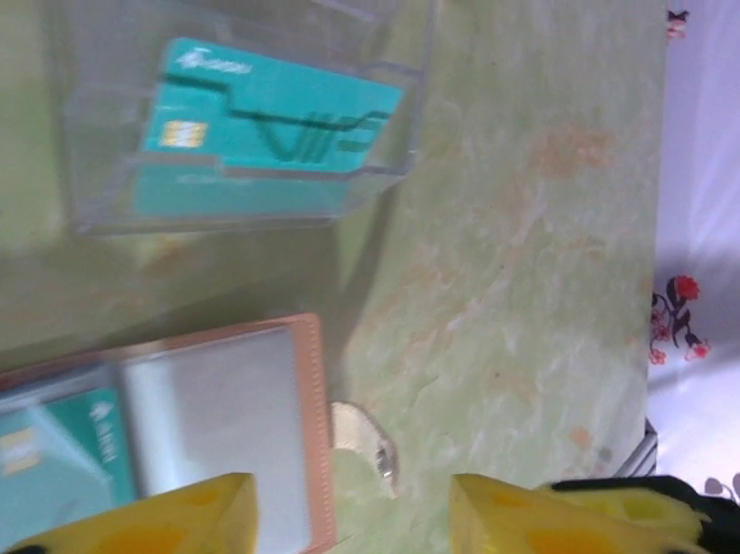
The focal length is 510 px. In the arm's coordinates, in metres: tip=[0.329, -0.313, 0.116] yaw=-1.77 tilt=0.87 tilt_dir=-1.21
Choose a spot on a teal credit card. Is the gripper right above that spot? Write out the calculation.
Teal credit card: at (232, 108)
Spot straight below the gripper: (150, 383)
Offset right in the image ≈ 0.014 m
Offset up in the image ≈ 0.081 m
Image right, in the arm's axes = (cos(yaw), sin(yaw)) = (cos(-1.77), sin(-1.77)) = (-0.198, -0.980)
Image up, in the arm's axes = (-sin(yaw), cos(yaw)) = (0.980, -0.198)
Move = offset right * image right + offset up * image up = 0.014 * (-0.198, -0.980) + 0.081 * (0.980, -0.198) = (0.077, -0.030) m
New position = tip + move = (0.329, -0.313) + (0.077, -0.030) = (0.406, -0.343) m
Length of the move = sqrt(0.077^2 + (-0.030)^2) = 0.083 m
Lined up (within 0.02 m)? 0.083 >= 0.02, so no
